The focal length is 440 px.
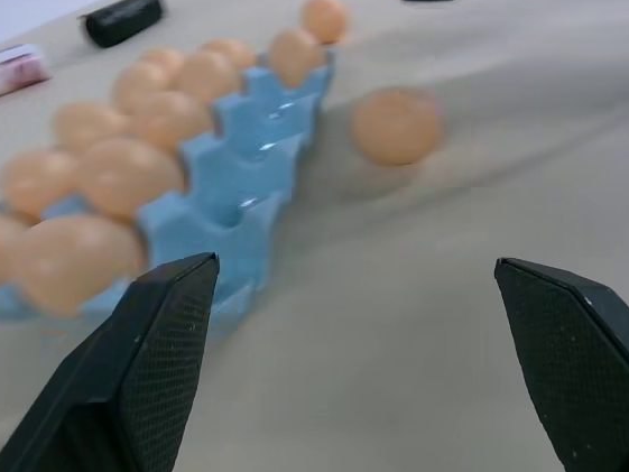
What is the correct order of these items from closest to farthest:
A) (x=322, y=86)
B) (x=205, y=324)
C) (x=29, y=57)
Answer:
(x=205, y=324), (x=322, y=86), (x=29, y=57)

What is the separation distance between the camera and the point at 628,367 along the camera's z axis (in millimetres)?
59

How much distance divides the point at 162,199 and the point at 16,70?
1.273 feet

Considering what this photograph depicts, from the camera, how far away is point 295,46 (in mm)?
283

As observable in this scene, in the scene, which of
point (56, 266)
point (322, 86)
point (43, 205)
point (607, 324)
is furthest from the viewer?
point (322, 86)

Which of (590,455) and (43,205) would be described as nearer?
(590,455)

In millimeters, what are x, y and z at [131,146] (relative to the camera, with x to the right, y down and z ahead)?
(-76, -37, 186)

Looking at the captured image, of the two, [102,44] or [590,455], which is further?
[102,44]

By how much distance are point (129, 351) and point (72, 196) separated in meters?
0.15

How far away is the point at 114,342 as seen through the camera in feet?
0.21

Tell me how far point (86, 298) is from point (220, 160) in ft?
0.28

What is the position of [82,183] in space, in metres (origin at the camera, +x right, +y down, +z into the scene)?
(-0.095, -0.022, 0.183)

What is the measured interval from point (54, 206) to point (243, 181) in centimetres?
8.1

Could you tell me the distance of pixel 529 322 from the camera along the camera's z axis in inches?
3.38

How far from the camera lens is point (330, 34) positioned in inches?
14.88

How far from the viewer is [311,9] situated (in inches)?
14.71

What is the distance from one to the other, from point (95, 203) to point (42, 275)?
0.04m

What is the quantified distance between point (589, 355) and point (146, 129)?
0.20 meters

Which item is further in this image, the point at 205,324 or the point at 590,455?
the point at 205,324

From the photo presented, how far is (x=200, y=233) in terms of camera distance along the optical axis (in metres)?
0.18

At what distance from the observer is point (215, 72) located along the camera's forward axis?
0.818 feet

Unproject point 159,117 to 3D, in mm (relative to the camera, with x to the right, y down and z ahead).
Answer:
(-73, -56, 211)

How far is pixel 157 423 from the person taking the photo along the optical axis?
67 mm
